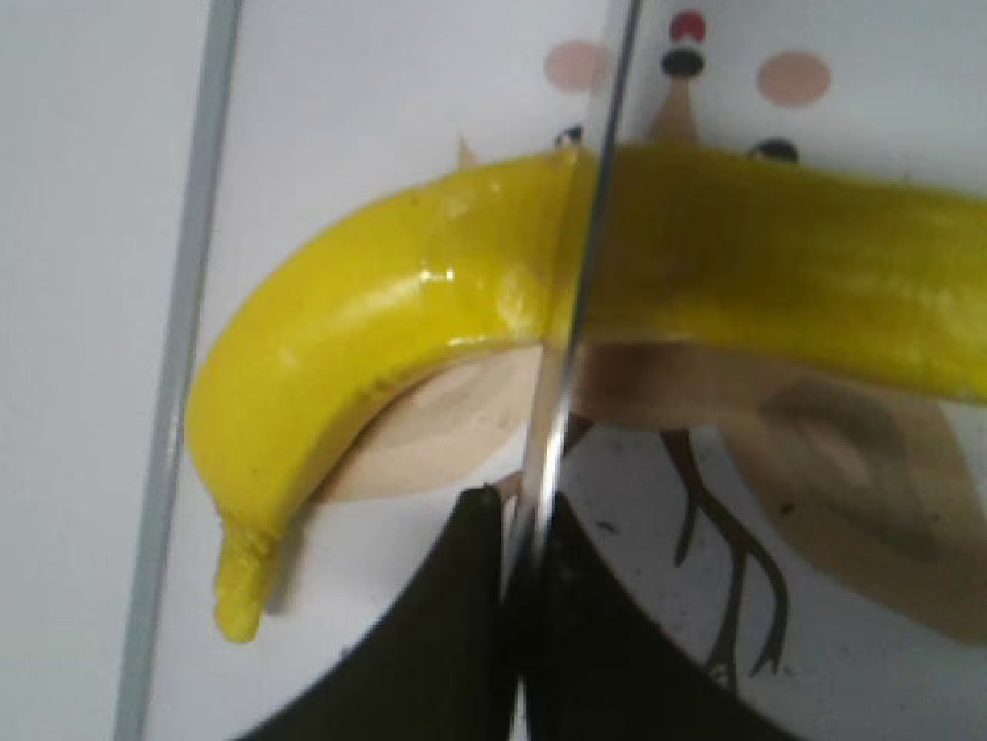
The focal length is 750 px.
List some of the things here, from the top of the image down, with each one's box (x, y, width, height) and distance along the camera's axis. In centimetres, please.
- white printed tray: [120, 0, 867, 741], 13.6 cm
- yellow banana: [187, 145, 800, 496], 10.7 cm

